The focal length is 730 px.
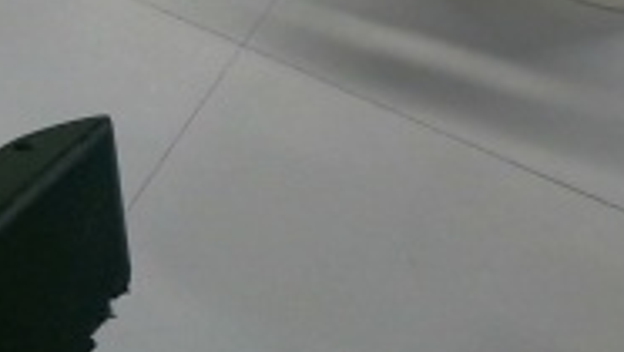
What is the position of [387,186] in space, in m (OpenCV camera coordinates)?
(0.018, 0.002, 0.173)

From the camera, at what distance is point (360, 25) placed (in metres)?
0.191

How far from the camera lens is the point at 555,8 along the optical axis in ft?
0.591

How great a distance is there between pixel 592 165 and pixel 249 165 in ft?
0.270

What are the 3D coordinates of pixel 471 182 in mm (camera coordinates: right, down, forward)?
(38, 2, 169)

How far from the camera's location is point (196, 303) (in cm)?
17.4

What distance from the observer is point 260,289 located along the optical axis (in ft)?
0.562

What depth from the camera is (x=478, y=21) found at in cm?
18.3

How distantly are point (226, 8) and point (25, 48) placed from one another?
58 millimetres

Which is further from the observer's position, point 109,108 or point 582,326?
point 109,108

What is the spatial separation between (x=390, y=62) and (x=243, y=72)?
39 mm

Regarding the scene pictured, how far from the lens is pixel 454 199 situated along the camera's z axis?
0.168 meters

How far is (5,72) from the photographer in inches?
8.29

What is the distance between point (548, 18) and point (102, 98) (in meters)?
0.119

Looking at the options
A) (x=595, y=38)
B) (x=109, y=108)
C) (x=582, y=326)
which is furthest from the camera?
(x=109, y=108)

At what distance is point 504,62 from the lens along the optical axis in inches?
7.01

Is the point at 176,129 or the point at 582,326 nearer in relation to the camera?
the point at 582,326

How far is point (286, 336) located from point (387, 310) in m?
0.023

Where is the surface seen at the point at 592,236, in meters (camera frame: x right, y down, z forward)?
(0.063, 0.014, 0.158)

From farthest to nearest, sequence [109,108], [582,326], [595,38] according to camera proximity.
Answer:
1. [109,108]
2. [595,38]
3. [582,326]

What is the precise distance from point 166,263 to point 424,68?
0.078 meters

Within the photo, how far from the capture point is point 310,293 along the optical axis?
0.168m

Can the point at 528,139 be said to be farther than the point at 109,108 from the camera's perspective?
No
